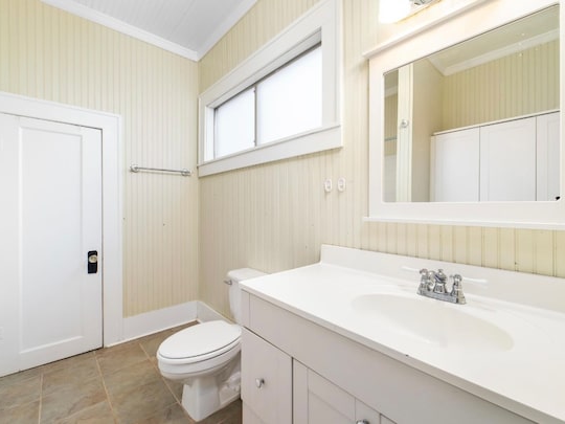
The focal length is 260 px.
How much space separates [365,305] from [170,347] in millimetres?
1096

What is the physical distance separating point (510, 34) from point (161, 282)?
9.21ft

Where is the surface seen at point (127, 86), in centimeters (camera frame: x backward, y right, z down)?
(-227, -137, -111)

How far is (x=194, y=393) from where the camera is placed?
4.71 feet

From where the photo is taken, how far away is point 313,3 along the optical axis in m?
1.51

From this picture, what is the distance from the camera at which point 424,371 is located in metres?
0.56

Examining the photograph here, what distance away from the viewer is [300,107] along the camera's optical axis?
1757mm

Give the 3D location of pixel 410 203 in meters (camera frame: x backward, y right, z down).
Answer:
(-1.12, 0.55, -0.04)

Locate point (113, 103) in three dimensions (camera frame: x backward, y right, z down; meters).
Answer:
(-2.21, -1.45, -0.94)

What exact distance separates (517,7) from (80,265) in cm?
289

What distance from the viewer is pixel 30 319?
6.13 feet

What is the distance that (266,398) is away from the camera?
3.26 feet

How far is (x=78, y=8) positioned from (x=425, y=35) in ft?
8.36

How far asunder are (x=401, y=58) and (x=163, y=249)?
93.7 inches

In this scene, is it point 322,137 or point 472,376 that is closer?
point 472,376

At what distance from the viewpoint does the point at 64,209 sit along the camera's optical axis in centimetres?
199

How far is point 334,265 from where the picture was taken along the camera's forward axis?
1.37m

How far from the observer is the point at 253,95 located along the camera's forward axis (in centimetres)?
215

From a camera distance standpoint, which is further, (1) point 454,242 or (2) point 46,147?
(2) point 46,147

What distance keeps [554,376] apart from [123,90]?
9.66ft

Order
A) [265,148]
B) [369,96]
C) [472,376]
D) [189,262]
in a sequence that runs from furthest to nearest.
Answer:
[189,262]
[265,148]
[369,96]
[472,376]

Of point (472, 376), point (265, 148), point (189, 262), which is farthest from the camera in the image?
point (189, 262)

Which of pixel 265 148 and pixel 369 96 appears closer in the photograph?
pixel 369 96
